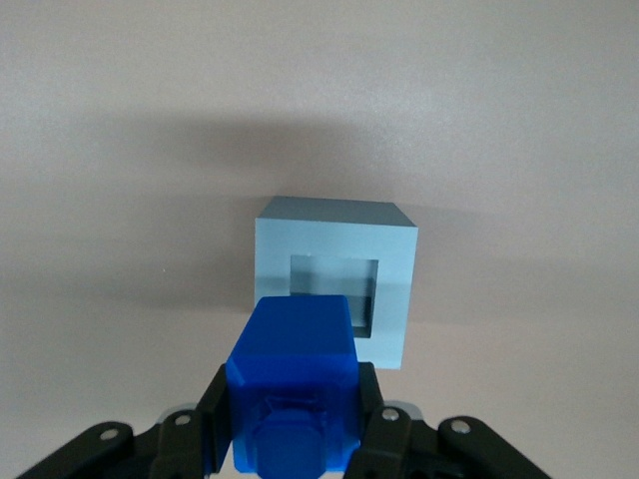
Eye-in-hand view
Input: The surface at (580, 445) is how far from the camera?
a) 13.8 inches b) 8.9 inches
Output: a
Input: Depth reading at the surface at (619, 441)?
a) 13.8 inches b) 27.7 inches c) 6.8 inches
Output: a
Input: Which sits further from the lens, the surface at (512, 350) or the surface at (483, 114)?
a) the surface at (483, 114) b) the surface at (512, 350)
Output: b
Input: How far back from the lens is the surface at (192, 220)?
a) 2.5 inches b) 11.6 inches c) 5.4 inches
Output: b
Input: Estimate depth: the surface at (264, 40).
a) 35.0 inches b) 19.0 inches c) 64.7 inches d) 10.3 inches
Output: d
